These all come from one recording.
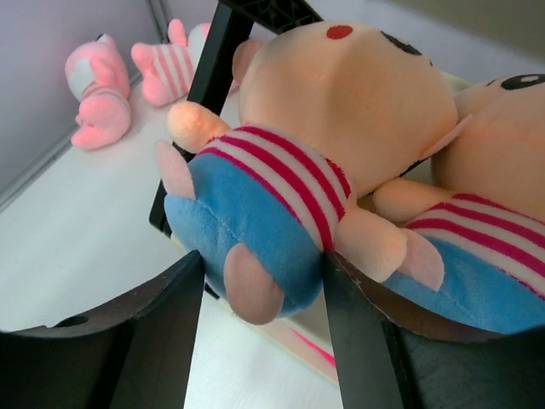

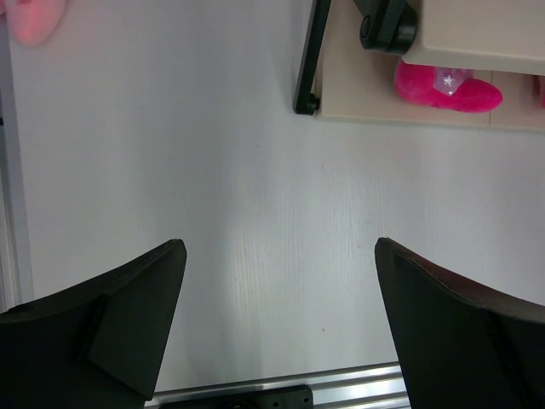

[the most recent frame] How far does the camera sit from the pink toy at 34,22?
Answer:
The depth is 332 mm.
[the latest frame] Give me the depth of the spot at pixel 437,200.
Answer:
456 mm or so.
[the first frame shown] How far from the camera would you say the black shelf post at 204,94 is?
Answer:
Estimated at 196 mm.
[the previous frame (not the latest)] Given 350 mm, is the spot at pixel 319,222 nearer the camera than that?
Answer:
Yes
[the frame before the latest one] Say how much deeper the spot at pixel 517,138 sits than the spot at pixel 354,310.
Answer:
It's 54 mm deeper.
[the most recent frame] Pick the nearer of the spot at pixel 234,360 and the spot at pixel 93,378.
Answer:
Going with the spot at pixel 93,378.
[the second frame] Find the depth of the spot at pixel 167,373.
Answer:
Roughly 413 mm from the viewpoint.
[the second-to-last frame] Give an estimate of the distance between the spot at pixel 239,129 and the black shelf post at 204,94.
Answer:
Approximately 50 mm.
